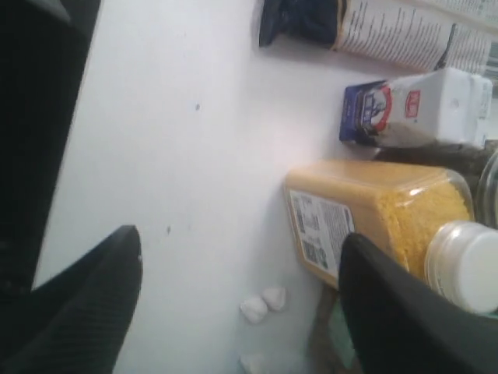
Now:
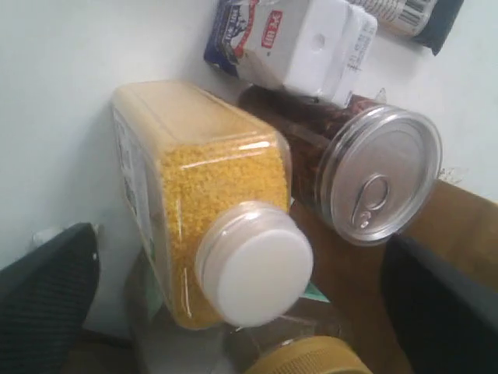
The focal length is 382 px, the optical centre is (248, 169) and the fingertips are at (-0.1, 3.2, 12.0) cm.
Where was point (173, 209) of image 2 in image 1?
[397, 237]
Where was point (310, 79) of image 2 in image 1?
[454, 132]
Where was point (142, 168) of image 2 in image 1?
[347, 220]
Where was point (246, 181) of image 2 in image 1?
[440, 209]
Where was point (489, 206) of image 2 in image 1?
out of view
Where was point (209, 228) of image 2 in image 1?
[428, 247]
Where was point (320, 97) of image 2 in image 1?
[463, 144]
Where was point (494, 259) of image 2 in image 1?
out of view
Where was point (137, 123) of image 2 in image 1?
[335, 189]
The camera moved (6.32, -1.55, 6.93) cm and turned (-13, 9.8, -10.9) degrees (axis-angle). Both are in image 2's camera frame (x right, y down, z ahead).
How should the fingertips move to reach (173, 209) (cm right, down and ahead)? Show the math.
In image 1: (397, 237)
Lens distortion: small
With the camera's turn undone = (397, 237) rotated by (13, -9.8, 10.9) degrees = (317, 168)
Disparity in x = 317 - 173 = 144 px
Pixels from centre = 317 - 248 = 69 px
Depth = (focal length · move right - pixels from centre · move ahead) / disparity = (382 · 6.32 - 69 · 6.93) / 144 = (2414.24 - 478.17) / 144 = 1936.07 / 144 = 13.4 cm
Right of the camera = (x - centre x) · depth / focal length = (173 - 248) · 13.4 / 382 = -2.6 cm
Down from the camera = (y - centre y) · depth / focal length = (209 - 169) · 13.4 / 382 = 1.4 cm
From the fingertips = (right, down, depth) - fingertips = (-2.6, 1.4, 13.4) - (-0.1, 3.2, 12.0) = (-2.5, -1.8, 1.4) cm
Between the fingers? no
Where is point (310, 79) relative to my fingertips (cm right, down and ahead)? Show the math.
In image 1: (454, 132)
Lens distortion: small
With the camera's turn undone = (454, 132) rotated by (13, -9.8, 10.9) degrees = (393, 81)
Disparity in x = 393 - 310 = 83 px
Pixels from centre = 393 - 248 = 145 px
Depth = (focal length · move right - pixels from centre · move ahead) / disparity = (382 · 6.32 - 145 · 6.93) / 83 = (2414.24 - 1004.85) / 83 = 1409.39 / 83 = 17.0 cm
Right of the camera = (x - centre x) · depth / focal length = (310 - 248) · 17.0 / 382 = 2.8 cm
Down from the camera = (y - centre y) · depth / focal length = (79 - 169) · 17.0 / 382 = -4.0 cm
From the fingertips = (right, down, depth) - fingertips = (2.8, -4.0, 17.0) - (-0.1, 3.2, 12.0) = (2.9, -7.2, 5.0) cm
Between the fingers? no
